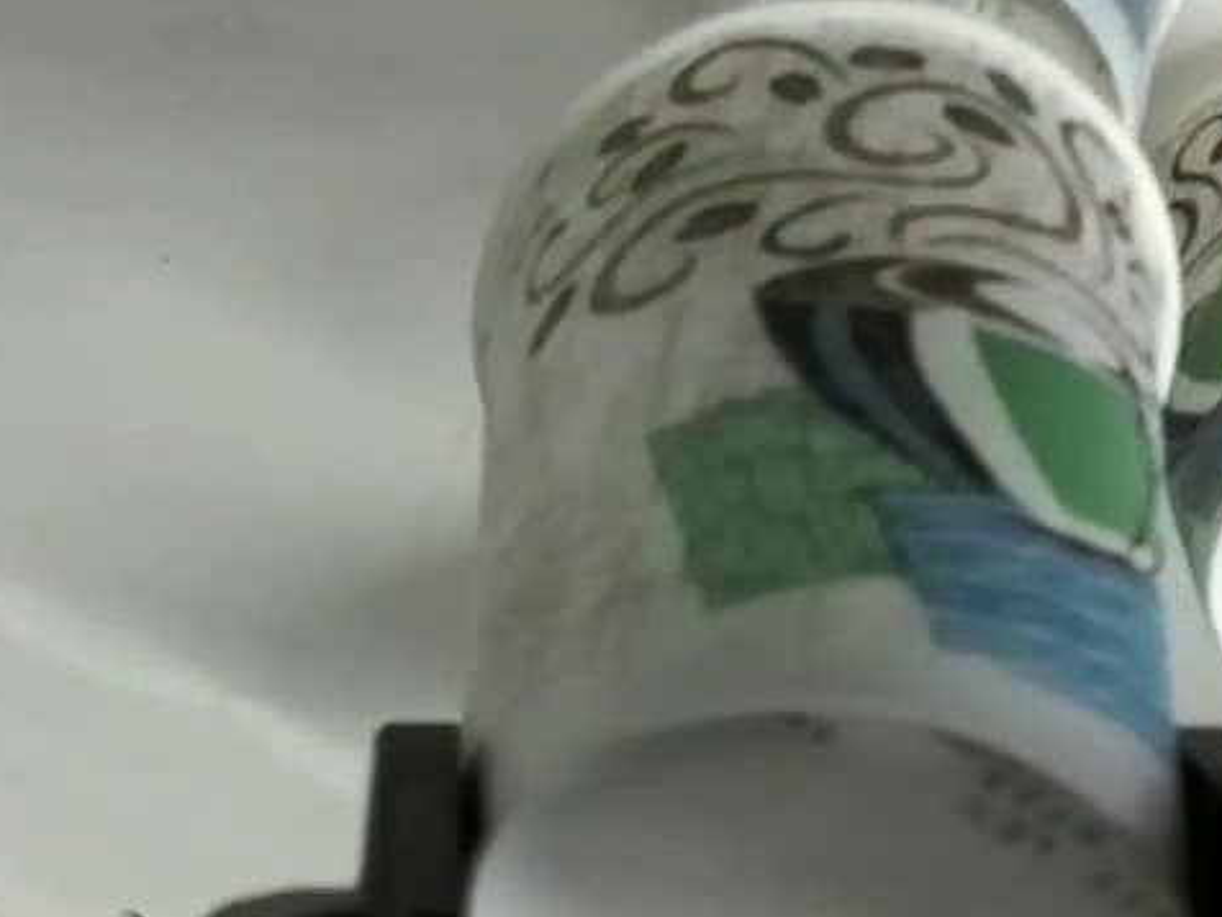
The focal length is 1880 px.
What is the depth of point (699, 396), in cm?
16.5
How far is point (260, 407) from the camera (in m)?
0.576
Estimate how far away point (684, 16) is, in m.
0.477
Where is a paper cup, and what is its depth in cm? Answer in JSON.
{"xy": [827, 586], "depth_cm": 14.7}
